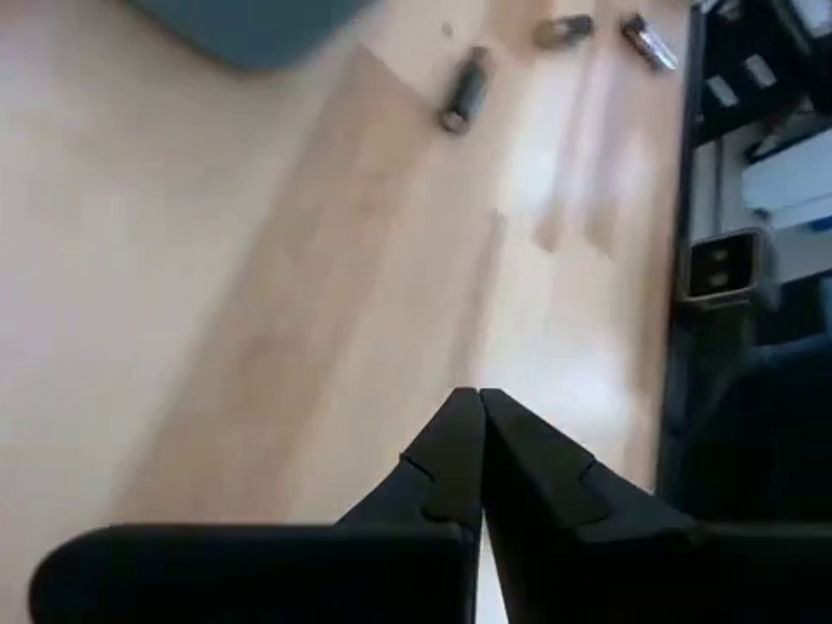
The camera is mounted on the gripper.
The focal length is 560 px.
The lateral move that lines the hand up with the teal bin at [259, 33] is 7 cm left.
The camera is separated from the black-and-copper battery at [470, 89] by 25 cm.
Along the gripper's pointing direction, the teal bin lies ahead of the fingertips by 11 cm.
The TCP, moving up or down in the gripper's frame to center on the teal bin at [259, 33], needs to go 8 cm up.
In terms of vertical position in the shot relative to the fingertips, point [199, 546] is further down.
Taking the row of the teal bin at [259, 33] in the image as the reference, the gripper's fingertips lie below it.
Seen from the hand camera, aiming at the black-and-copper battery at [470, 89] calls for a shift up.
